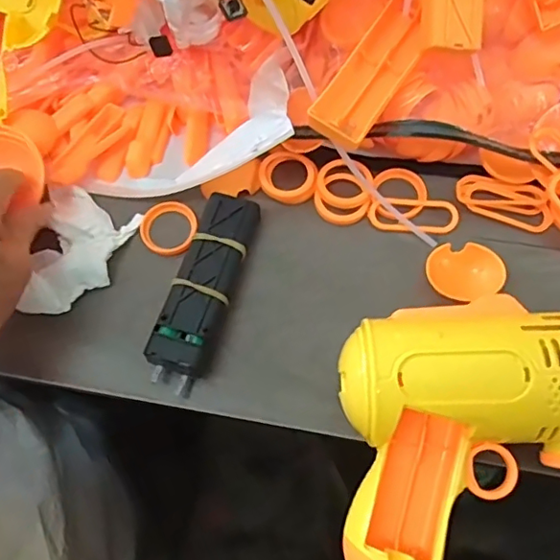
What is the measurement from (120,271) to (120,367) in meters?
0.06

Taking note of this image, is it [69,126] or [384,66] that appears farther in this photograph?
[69,126]

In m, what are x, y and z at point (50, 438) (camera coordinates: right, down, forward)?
(-0.165, 0.114, 0.396)

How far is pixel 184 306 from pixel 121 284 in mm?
54

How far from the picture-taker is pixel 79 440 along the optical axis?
459mm

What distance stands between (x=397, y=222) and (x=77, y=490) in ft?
1.00

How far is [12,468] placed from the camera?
346mm

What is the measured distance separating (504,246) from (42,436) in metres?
0.33

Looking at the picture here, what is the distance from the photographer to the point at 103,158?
1.193 ft

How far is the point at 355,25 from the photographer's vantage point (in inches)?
13.36

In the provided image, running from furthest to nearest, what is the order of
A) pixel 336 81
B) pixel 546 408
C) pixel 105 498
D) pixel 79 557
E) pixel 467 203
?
1. pixel 105 498
2. pixel 79 557
3. pixel 467 203
4. pixel 336 81
5. pixel 546 408

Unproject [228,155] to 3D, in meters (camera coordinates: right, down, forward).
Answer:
(-0.031, -0.075, 0.335)

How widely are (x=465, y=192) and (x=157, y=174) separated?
19.8 cm

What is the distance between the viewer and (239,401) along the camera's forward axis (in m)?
0.31

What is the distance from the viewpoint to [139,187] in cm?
35.7

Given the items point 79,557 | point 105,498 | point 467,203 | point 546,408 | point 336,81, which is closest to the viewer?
point 546,408

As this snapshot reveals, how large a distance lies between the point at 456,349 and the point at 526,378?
3.0 centimetres

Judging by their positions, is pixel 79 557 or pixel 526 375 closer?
pixel 526 375

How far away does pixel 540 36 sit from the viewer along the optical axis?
320mm

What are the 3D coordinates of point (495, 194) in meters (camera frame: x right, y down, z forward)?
(0.135, -0.054, 0.347)

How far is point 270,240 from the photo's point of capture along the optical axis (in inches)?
13.56

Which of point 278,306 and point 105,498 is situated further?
point 105,498

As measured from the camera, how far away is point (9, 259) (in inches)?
11.16
